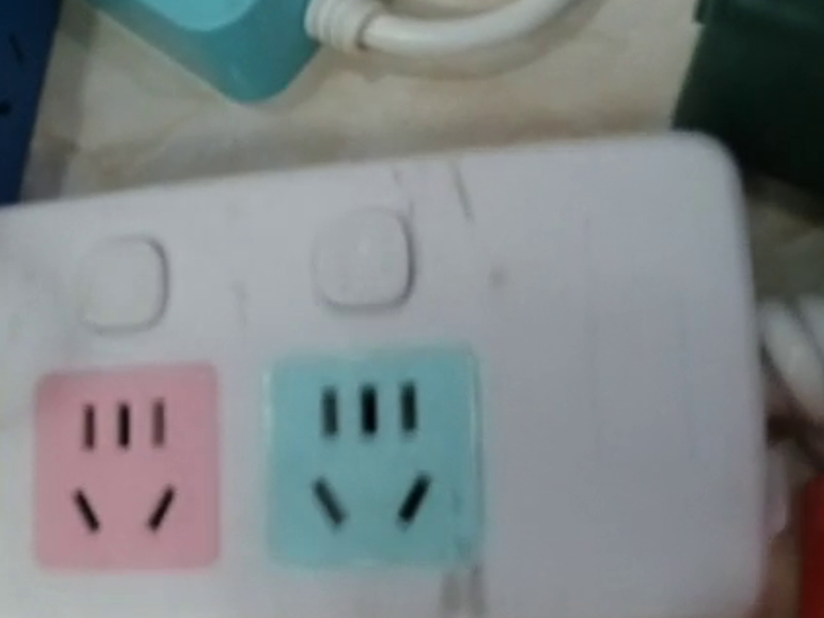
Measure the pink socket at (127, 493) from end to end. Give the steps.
Physical size: about 3.2 cm
Edges: (127, 369), (127, 570)
Size in pixels = 570 - 369 = 201 px
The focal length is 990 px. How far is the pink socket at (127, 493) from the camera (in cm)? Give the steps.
Distance from the camera = focal length * physical size / size in pixels = 990 * 3.2 / 201 = 15.8 cm
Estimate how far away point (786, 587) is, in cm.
16.6
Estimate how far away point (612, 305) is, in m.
0.14
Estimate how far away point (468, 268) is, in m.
0.14
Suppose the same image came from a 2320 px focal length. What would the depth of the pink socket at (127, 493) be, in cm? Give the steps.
Distance from the camera = focal length * physical size / size in pixels = 2320 * 3.2 / 201 = 36.9 cm
